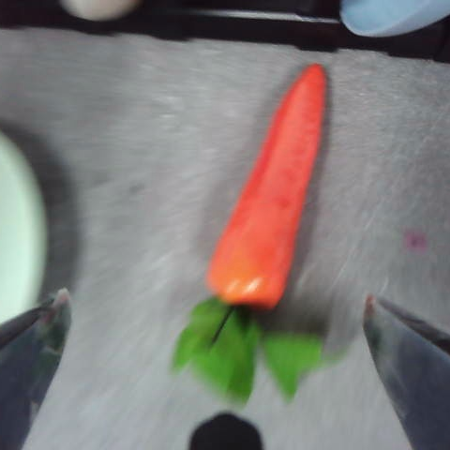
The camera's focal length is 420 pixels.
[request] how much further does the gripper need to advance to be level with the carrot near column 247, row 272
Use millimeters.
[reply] 57
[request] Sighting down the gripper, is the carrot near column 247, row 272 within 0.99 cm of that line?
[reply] no
